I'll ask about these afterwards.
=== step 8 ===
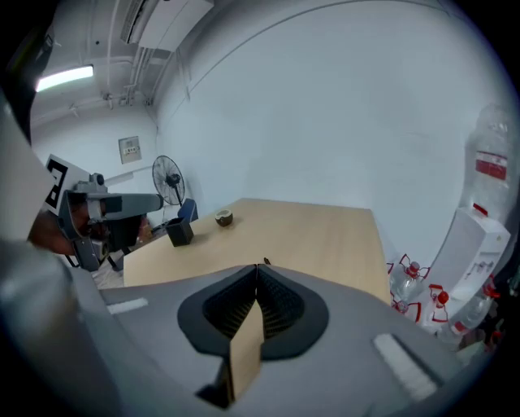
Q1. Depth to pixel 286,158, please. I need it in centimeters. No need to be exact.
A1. 80 cm

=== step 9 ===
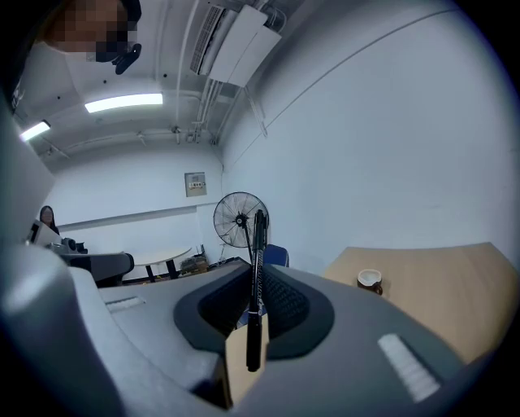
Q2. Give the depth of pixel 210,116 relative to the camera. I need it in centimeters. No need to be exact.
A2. 220 cm

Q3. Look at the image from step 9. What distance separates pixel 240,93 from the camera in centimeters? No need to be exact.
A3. 168 cm

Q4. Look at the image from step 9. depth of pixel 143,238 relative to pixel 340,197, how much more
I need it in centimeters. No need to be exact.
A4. 118 cm

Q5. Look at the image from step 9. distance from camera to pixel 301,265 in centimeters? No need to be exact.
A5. 123 cm

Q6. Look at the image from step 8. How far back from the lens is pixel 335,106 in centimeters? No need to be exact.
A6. 50 cm

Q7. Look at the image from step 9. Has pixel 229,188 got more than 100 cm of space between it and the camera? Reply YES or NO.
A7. YES

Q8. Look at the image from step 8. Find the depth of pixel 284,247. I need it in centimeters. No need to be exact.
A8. 45 cm

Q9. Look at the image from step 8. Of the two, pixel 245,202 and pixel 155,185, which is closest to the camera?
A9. pixel 245,202

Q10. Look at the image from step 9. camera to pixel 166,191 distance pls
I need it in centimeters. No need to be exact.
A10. 233 cm

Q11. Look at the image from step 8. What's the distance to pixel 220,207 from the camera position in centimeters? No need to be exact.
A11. 149 cm

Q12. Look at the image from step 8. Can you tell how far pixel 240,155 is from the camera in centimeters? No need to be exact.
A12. 103 cm

